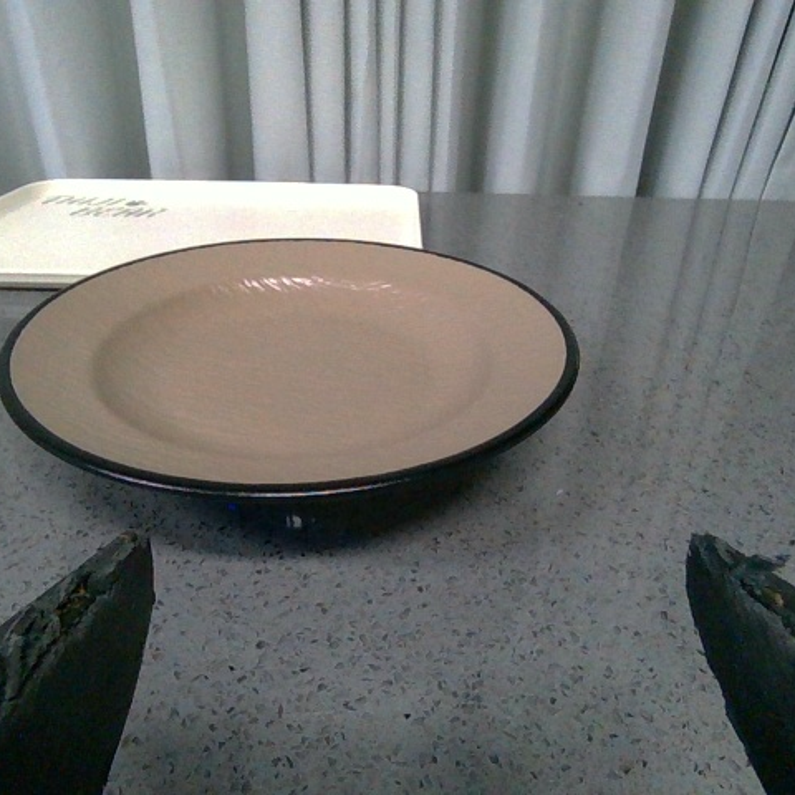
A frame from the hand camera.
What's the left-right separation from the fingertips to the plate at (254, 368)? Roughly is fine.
5cm left

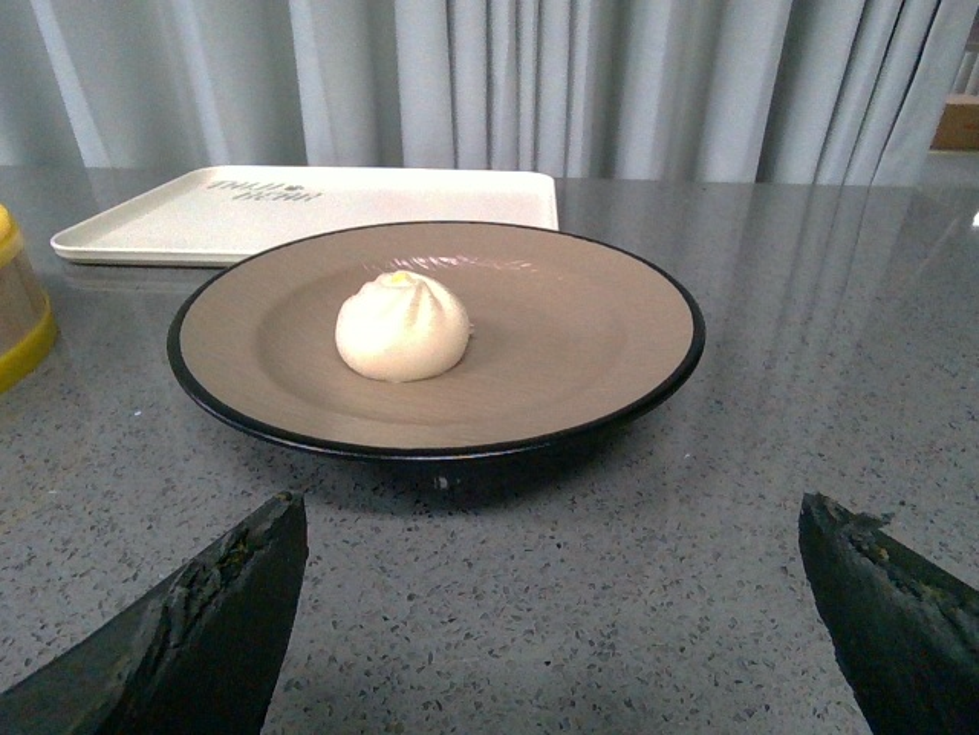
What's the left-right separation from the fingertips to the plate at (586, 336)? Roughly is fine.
4cm right

